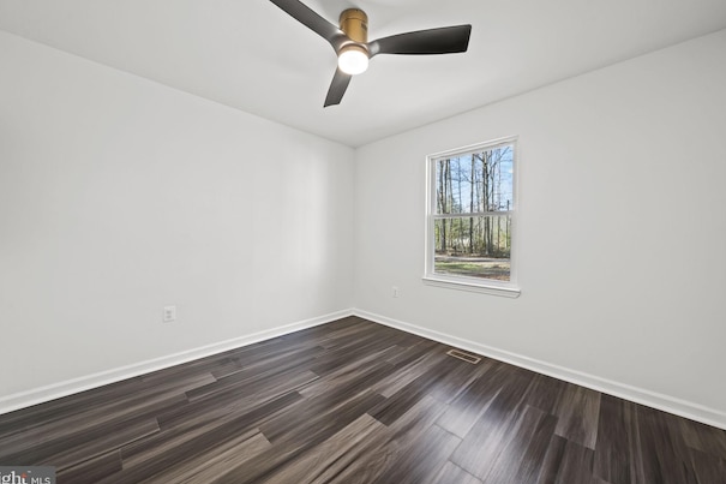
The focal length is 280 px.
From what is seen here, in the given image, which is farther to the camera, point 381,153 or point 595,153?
point 381,153

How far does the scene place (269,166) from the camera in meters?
3.08

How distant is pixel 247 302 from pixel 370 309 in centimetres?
166

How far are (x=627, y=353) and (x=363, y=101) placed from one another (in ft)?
9.70

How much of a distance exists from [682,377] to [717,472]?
2.02ft

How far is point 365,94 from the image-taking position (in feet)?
8.20

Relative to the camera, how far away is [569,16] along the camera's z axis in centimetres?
164

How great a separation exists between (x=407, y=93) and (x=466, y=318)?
90.5 inches

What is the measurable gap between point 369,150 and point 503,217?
6.58 feet

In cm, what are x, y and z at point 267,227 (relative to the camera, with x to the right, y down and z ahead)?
(-110, -17, 309)

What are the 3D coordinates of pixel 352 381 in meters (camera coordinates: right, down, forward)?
(-0.09, 1.11, 2.21)

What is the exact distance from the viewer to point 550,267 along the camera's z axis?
240 cm

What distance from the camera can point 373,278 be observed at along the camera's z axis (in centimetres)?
384

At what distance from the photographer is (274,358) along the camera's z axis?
102 inches

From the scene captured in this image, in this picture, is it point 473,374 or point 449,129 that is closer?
point 473,374

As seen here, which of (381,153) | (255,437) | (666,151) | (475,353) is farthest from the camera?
(381,153)

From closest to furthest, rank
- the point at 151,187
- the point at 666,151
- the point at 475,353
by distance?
1. the point at 666,151
2. the point at 151,187
3. the point at 475,353

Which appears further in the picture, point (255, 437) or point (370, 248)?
point (370, 248)

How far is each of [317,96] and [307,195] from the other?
1.24 meters

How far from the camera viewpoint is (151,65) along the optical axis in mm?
2062

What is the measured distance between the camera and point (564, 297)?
2332mm

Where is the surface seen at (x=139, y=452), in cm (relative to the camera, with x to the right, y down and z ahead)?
(-121, 113, 147)

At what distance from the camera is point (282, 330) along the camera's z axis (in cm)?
322
